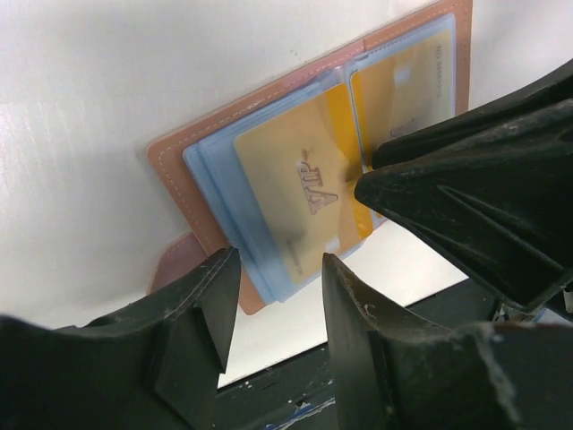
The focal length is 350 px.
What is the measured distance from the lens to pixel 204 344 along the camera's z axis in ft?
0.274

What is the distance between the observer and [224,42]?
0.123 metres

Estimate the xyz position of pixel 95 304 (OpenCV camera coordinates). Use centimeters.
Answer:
(-8.1, 3.6, 14.5)

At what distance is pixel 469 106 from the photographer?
19.8 cm

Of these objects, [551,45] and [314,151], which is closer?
[314,151]

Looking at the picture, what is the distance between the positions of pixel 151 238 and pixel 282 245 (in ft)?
0.202

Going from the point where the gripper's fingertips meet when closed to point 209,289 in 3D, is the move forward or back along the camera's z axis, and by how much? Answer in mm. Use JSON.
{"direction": "back", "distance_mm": 51}

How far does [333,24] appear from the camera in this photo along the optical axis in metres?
0.138

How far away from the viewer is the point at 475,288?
312 mm

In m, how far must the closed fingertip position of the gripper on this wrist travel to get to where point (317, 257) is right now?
0.046

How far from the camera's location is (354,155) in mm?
169

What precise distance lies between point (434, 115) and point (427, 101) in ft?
0.034

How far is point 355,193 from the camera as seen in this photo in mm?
159

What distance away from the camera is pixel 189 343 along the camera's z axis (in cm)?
7.2

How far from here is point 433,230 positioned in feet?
0.478

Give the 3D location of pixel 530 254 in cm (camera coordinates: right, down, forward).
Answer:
(8.7, 1.3, 12.5)

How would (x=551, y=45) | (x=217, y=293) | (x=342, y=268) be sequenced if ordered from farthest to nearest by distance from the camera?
1. (x=551, y=45)
2. (x=342, y=268)
3. (x=217, y=293)

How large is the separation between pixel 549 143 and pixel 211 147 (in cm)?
11.3

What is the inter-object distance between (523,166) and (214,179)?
110 mm

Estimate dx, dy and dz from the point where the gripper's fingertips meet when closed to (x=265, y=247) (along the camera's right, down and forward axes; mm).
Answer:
(-7, -2, 19)

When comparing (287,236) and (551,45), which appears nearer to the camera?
(287,236)

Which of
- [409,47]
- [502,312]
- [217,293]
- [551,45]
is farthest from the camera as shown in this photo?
[502,312]

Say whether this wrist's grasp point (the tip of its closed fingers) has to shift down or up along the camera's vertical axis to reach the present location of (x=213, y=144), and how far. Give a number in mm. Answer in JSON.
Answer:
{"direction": "up", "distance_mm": 44}

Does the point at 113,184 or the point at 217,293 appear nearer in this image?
the point at 217,293

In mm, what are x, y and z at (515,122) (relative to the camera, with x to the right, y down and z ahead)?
(77, -33, 119)

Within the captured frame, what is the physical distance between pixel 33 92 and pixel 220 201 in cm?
7.1
